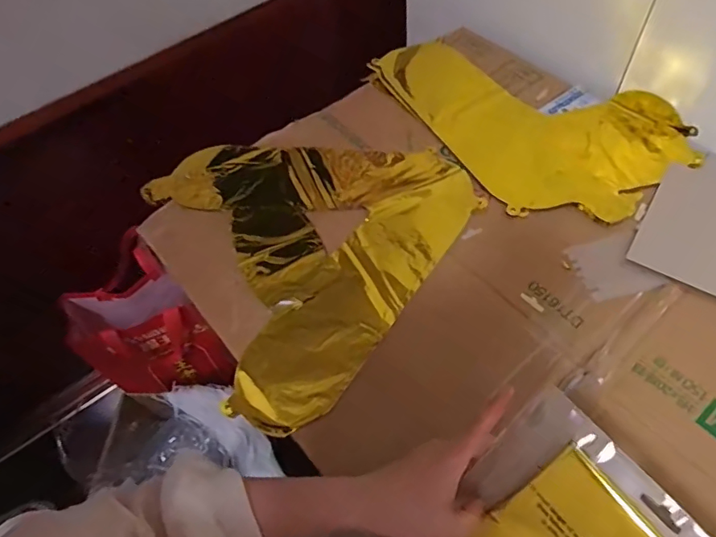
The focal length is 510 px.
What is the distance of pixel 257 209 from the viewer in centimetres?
63.3

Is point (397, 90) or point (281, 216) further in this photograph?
point (397, 90)

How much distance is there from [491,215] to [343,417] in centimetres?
28.6

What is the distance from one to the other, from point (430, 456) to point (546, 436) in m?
0.085

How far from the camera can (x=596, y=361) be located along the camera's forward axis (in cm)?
48.8

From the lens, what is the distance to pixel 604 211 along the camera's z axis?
0.577 m

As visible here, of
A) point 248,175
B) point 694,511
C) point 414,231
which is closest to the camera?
point 694,511

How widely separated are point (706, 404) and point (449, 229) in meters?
0.296

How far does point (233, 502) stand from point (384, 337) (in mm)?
207

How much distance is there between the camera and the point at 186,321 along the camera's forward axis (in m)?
1.097

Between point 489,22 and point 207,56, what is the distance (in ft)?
1.637

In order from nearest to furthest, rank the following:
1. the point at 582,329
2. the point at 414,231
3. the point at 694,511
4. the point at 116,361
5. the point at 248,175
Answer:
the point at 694,511, the point at 582,329, the point at 414,231, the point at 248,175, the point at 116,361

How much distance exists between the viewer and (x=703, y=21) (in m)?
0.562

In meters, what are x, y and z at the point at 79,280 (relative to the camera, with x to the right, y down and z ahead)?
(-0.598, 0.027, 1.090)

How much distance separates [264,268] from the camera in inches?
23.06

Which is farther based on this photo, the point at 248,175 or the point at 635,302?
the point at 248,175

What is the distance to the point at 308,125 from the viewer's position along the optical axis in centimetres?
71.8

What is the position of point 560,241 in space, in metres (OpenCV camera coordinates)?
(0.224, -0.030, 0.563)

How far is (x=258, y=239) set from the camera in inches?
23.77

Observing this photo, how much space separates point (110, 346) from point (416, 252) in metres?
0.812

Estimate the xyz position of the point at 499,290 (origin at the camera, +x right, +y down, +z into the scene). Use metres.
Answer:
(0.149, 0.023, 0.535)

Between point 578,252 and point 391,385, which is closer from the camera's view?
point 391,385

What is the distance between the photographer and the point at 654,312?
1.666ft
